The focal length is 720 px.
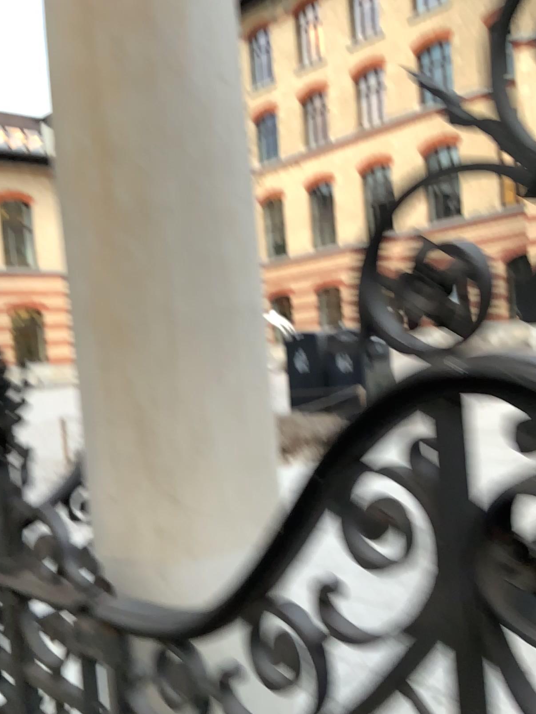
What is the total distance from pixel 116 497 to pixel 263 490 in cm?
27

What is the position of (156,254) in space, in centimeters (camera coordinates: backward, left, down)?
(-127, 20, -18)

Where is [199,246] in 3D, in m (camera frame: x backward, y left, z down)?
(-1.28, 0.12, -0.20)

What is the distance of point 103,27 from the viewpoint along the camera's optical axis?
1272 millimetres

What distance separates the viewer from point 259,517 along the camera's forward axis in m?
1.34

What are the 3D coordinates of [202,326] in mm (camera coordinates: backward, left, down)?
(-1277, 116, -53)

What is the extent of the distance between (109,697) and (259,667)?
0.32 m

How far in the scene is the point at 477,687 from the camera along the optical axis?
60 cm

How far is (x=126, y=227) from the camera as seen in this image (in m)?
1.27

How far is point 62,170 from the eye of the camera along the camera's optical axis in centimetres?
133

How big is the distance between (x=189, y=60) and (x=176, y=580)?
93 cm

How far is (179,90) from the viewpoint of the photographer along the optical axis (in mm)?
1276

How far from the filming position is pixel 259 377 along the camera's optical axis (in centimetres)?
132

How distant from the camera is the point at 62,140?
132 cm

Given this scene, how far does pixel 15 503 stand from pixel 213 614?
480 millimetres

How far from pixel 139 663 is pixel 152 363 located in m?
0.51

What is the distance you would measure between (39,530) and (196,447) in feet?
0.99

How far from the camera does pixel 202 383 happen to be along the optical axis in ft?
4.19
